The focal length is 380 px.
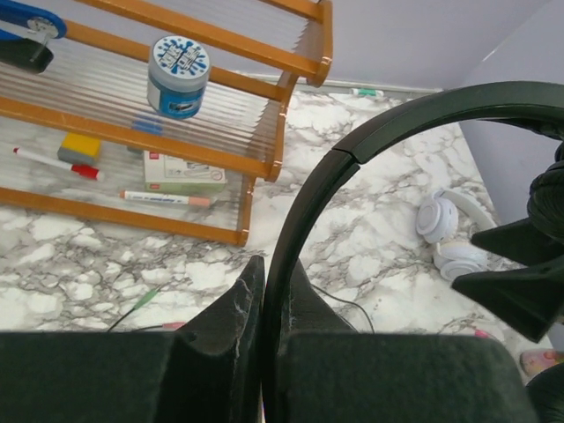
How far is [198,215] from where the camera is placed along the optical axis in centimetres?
58.4

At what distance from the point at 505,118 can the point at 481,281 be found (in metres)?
0.27

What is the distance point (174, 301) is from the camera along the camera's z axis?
0.53 metres

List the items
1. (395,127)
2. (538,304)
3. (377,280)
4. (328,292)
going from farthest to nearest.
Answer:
(377,280) → (328,292) → (538,304) → (395,127)

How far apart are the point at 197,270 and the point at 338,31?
48.7cm

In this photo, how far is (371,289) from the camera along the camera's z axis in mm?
641

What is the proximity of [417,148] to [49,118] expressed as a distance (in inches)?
26.67

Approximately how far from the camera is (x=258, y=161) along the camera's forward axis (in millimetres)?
471

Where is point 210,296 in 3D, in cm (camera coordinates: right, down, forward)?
(-10.1, 12.1, 54.4)

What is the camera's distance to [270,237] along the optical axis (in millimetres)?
613

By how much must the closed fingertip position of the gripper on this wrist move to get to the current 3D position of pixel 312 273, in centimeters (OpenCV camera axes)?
(5.1, 8.0, 46.4)

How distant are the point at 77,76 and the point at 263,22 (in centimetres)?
22.2

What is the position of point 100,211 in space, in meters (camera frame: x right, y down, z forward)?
(-0.242, 0.000, 0.517)

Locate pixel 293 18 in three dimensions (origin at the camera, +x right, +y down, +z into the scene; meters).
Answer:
(0.012, -0.212, 0.418)

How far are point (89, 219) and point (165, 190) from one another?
4.23 inches

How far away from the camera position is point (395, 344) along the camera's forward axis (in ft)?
0.11

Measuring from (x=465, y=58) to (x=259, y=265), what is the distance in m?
0.92

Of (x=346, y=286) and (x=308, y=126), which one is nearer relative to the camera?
(x=346, y=286)

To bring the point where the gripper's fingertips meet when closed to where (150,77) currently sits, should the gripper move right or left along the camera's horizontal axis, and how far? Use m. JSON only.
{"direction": "left", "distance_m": 0.140}

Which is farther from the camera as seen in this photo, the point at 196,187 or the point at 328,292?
the point at 328,292

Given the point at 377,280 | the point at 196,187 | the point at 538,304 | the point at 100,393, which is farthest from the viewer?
the point at 377,280

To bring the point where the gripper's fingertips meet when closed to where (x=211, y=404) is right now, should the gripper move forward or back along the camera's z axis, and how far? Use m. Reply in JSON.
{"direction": "back", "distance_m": 0.101}

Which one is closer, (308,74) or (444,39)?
(308,74)

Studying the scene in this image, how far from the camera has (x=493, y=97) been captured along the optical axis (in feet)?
0.31

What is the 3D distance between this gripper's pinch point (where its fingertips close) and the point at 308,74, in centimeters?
27.0

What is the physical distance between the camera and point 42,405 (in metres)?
0.03

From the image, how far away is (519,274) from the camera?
0.30m
